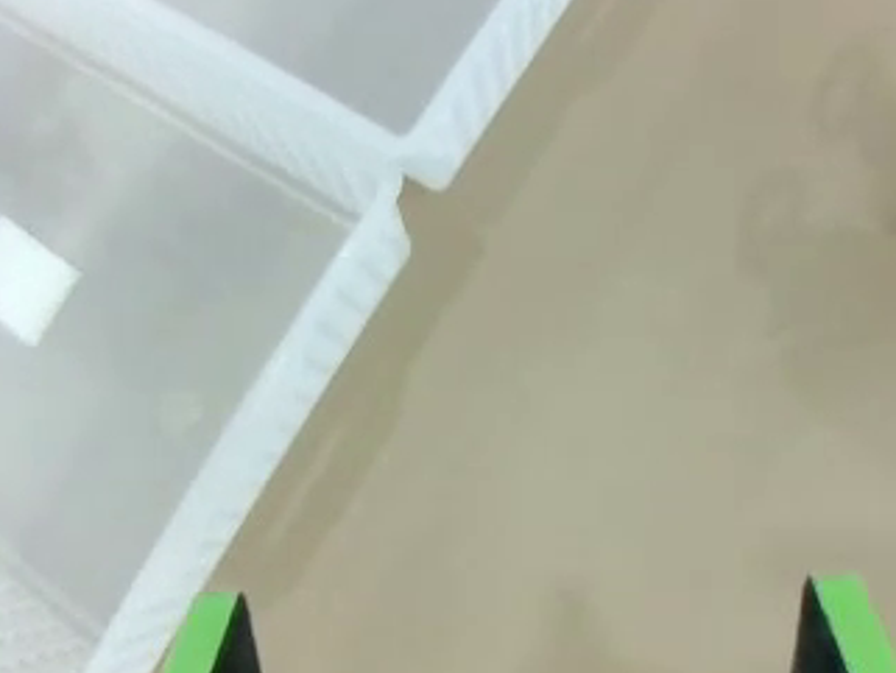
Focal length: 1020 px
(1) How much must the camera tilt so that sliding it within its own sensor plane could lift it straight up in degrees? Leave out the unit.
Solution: 76
